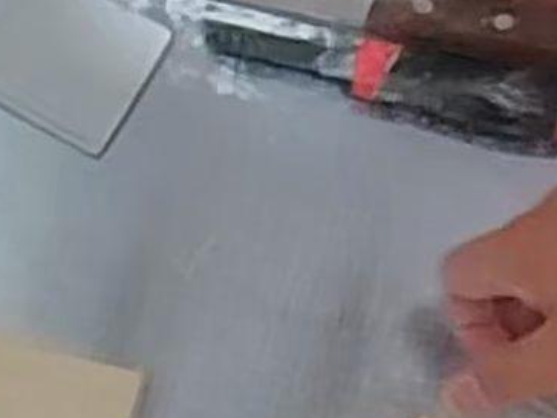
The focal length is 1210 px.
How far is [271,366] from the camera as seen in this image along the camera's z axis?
0.573 metres

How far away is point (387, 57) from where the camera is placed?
601mm

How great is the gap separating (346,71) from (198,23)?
7.9cm

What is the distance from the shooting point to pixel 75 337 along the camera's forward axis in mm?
560

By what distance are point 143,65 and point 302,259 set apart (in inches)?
5.01

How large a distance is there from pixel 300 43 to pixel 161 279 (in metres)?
0.141

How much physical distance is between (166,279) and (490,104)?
180 millimetres

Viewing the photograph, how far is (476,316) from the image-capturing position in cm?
51.5

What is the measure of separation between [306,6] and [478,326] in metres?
0.199

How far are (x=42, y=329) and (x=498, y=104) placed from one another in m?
0.246

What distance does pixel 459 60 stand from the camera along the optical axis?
0.598 meters

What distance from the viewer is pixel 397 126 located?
62.3cm

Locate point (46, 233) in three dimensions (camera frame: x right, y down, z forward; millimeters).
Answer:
(-113, 12, 585)

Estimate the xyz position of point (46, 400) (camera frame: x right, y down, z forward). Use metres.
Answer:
(-0.105, 0.087, 0.546)

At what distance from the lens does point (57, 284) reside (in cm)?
57.3

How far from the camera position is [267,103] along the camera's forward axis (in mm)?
617

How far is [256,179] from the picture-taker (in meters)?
0.608

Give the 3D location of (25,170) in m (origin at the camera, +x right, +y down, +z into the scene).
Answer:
(-0.126, -0.019, 0.600)
